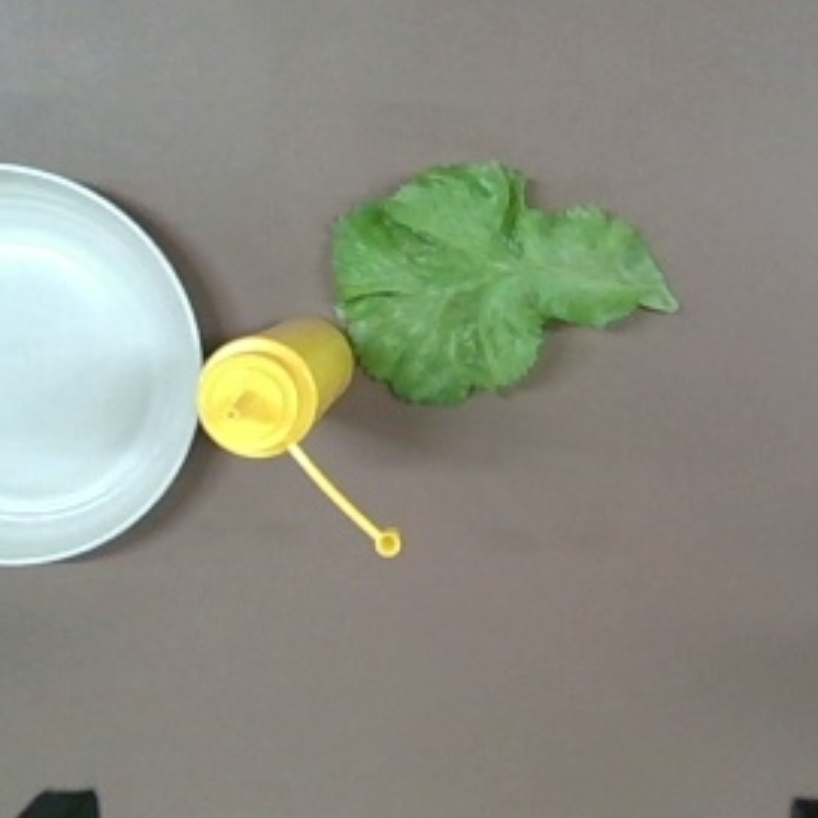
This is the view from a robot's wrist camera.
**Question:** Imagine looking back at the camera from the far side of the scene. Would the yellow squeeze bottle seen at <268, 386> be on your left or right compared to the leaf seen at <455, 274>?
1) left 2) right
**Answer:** 2

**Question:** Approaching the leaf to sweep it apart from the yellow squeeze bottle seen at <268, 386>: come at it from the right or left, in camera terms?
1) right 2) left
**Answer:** 2

